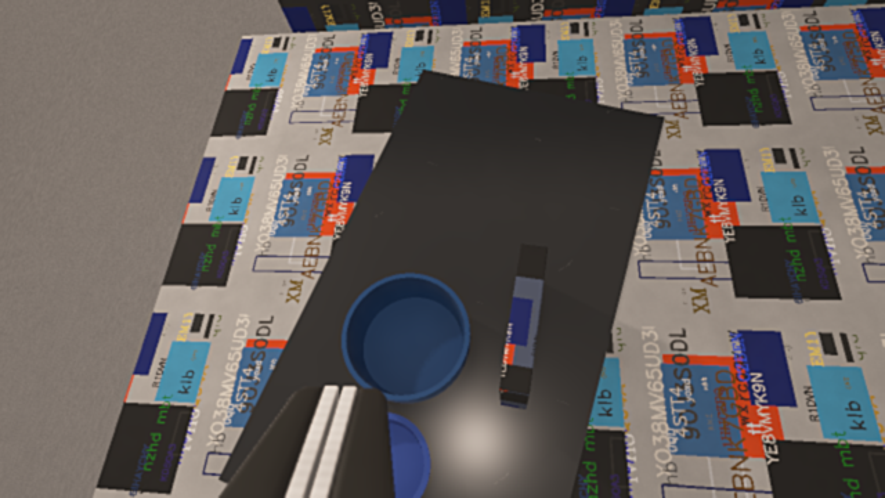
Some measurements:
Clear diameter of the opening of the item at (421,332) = 4 inches
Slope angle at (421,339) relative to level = 0 deg
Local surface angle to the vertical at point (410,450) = 90 deg
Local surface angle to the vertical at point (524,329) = 90 deg
